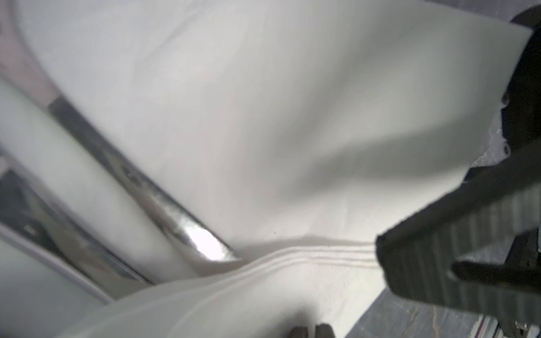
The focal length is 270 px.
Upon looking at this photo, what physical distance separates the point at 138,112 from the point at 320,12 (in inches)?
2.64

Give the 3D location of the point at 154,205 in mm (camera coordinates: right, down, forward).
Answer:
(-29, 9, 75)

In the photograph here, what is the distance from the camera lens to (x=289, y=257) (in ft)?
0.29

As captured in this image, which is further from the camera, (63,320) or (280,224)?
(280,224)

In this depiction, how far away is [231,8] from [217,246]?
0.208ft

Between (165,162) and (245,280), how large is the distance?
3.9 cm

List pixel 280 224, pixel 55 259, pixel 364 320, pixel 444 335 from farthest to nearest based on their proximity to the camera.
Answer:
pixel 444 335
pixel 364 320
pixel 280 224
pixel 55 259

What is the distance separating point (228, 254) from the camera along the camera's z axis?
83 millimetres

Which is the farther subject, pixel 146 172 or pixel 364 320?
pixel 364 320

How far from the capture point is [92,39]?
2.69 inches

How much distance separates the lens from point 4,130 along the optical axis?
0.211ft

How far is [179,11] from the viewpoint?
0.07 m

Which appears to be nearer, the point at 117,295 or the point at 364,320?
the point at 117,295

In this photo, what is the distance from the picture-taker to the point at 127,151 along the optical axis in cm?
7.1

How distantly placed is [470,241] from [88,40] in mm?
90

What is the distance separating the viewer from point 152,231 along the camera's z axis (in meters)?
0.07

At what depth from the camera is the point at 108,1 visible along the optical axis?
6.9 cm

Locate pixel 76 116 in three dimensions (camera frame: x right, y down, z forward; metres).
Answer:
(-0.043, -0.011, 0.068)

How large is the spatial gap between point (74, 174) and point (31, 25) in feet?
0.10

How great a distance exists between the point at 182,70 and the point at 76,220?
42mm

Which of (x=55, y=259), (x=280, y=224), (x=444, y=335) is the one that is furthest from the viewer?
(x=444, y=335)

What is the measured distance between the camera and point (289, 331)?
8.7 cm

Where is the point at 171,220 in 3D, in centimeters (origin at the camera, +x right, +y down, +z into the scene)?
(-2.6, 1.3, 7.7)
